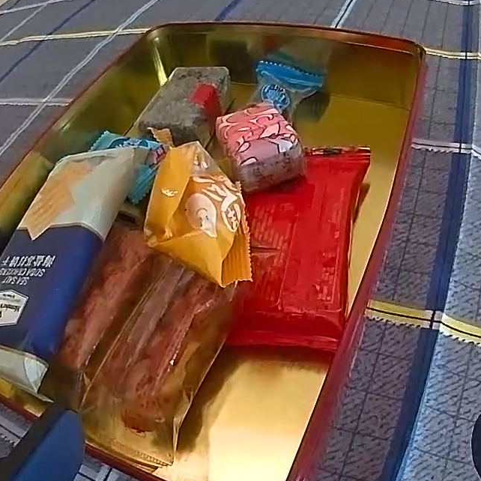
Input: Which side of the orange packet seen at (198, 215) needs a block so the blue soda cracker pack seen at (49, 261) can't slide sideways into it, right or left, from the camera's view?
[A] right
[B] left
Output: [B]
Input: If a person has spotted the blue soda cracker pack seen at (49, 261), is looking rightward in the picture the right advice for finding the red packet seen at (295, 261)?
[A] yes
[B] no
Output: [A]
Input: In a pixel editor, which arrow, left or right, would you hold to drag a marker placed on the orange packet seen at (198, 215) over to the red packet seen at (295, 261)?
[A] right
[B] left
Output: [A]
